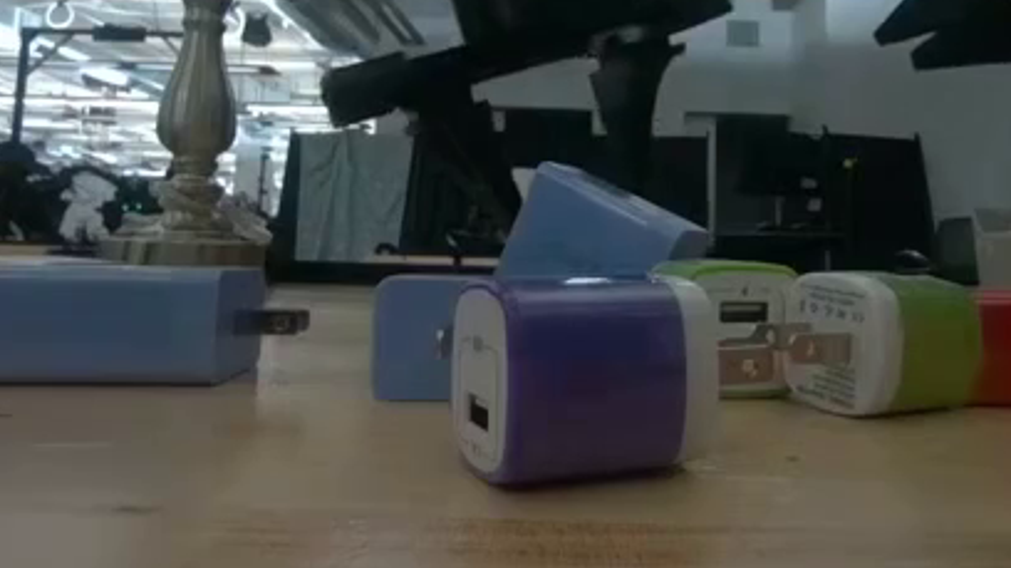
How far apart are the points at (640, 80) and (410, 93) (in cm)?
10.1
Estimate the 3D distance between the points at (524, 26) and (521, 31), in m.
0.002
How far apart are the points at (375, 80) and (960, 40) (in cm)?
42.0
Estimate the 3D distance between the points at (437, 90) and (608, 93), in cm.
8.7
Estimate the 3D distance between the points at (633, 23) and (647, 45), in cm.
1.6
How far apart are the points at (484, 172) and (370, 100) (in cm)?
5.7
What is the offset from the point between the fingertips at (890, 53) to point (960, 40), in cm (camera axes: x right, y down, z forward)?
4.9, -0.9, 0.2
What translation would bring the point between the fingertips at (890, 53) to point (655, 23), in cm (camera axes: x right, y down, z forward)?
-17.3, 1.2, -18.1
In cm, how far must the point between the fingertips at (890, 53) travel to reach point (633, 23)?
26.2
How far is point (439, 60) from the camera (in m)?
0.34
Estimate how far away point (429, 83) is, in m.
0.33
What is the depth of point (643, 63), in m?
0.35
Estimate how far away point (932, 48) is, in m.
0.57
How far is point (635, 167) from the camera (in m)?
0.37
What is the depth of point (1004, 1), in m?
0.55
